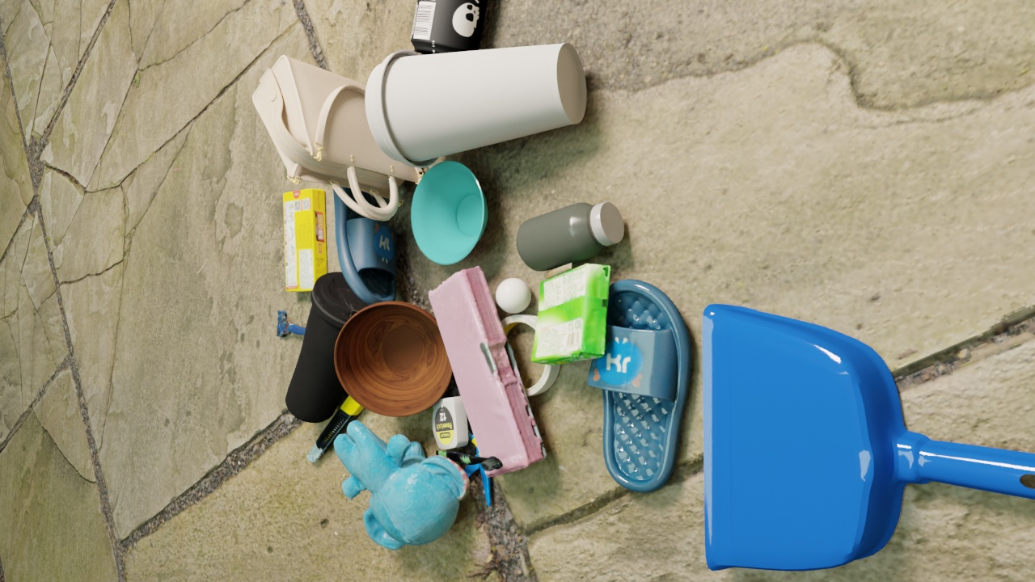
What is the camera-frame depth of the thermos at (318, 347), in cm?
102.1
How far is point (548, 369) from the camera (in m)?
0.838
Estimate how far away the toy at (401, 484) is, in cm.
92.8
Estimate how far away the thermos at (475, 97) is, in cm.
80.8
